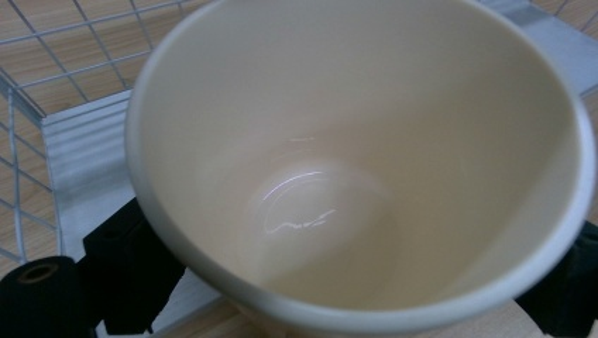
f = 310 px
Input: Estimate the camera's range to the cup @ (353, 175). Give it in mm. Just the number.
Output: 137
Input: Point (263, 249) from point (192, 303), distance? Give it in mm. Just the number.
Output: 48
